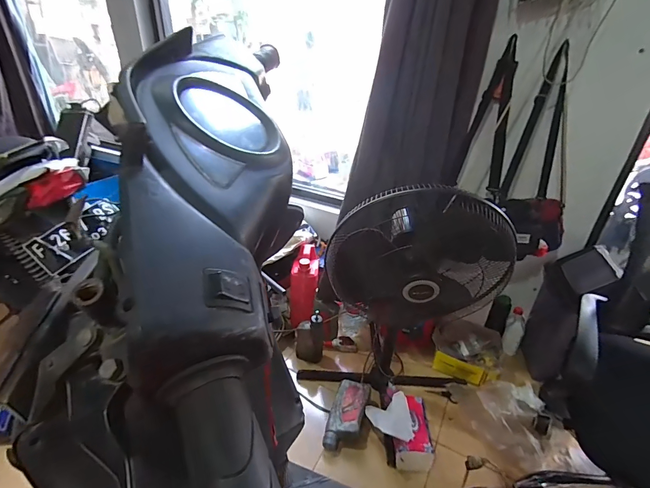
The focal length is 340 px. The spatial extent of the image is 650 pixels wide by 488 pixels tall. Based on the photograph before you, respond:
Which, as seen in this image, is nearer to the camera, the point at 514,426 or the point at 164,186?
the point at 164,186

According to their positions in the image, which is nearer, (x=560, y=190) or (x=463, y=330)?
(x=560, y=190)

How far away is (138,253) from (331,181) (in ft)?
6.422

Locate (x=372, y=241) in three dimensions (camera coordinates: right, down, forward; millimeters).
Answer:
(107, -6, 769)

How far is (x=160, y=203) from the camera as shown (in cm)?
19.2

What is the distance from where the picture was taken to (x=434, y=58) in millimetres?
1042

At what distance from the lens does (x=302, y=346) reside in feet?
4.283

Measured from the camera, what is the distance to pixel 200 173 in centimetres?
22.6

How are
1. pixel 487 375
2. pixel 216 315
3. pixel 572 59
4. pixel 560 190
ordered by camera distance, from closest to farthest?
pixel 216 315
pixel 572 59
pixel 560 190
pixel 487 375

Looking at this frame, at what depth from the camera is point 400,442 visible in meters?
1.010

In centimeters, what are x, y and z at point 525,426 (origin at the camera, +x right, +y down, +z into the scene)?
(66.6, 60.6, 114.4)

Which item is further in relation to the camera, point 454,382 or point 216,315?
point 454,382

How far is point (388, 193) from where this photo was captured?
73.9cm

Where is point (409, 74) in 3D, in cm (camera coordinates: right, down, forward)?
(26.5, -53.0, 107.6)

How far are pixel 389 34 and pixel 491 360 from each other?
1.181 meters

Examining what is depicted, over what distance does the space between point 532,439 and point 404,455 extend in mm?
447

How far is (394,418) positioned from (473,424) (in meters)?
0.310

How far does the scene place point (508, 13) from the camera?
0.991 m

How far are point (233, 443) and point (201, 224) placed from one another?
112mm

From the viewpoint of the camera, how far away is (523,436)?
3.609 ft

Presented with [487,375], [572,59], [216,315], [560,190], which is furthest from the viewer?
[487,375]

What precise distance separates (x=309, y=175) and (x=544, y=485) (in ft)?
5.594

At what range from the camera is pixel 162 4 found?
1877 mm
